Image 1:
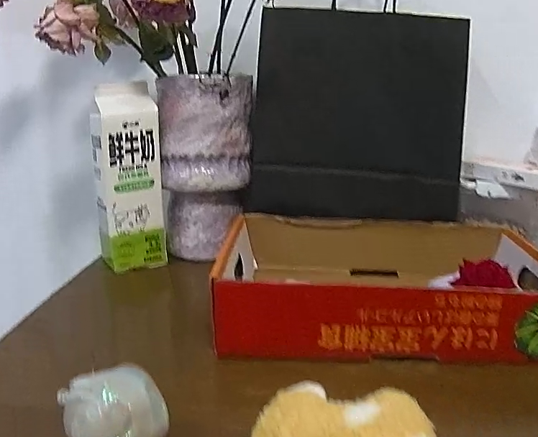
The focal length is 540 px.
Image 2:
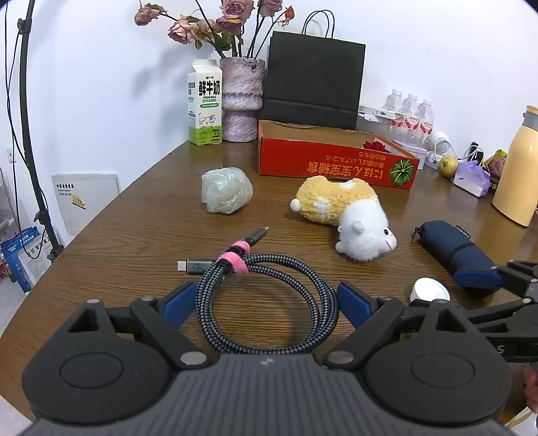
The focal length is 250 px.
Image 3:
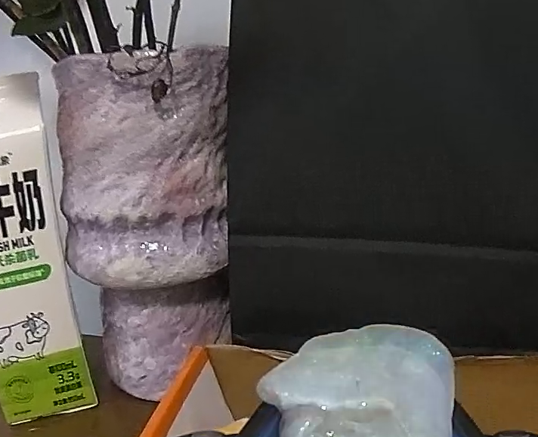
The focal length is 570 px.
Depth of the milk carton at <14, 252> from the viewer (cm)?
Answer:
Approx. 34.2 centimeters
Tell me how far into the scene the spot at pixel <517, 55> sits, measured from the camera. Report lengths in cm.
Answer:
Approx. 27.0 centimeters
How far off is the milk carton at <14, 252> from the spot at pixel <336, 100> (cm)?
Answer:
Approx. 22.2 centimeters
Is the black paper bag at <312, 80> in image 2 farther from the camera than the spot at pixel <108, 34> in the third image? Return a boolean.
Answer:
True
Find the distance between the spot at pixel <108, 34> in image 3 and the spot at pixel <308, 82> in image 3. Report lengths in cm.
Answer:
Approx. 13.0 centimeters
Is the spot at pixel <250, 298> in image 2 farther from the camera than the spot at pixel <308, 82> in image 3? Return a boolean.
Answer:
False
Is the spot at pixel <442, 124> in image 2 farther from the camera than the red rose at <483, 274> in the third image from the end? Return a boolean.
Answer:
True
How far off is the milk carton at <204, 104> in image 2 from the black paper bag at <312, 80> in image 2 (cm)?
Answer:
Approx. 28.9 centimeters
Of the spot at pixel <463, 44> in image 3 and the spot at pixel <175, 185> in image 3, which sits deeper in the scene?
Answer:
The spot at pixel <175, 185> in image 3
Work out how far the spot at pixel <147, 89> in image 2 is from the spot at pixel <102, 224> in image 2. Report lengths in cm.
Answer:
Approx. 63.8 centimeters
